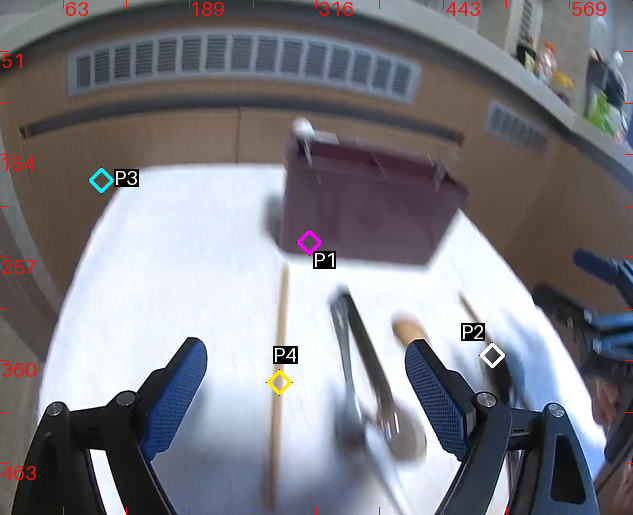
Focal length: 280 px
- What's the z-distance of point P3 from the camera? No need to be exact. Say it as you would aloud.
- thirty-seven centimetres
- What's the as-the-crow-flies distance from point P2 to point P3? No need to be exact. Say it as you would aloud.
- sixty-two centimetres
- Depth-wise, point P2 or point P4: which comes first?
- point P4
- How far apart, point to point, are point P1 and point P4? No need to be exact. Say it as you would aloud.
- fourteen centimetres
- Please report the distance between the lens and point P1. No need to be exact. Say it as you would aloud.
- twenty-seven centimetres
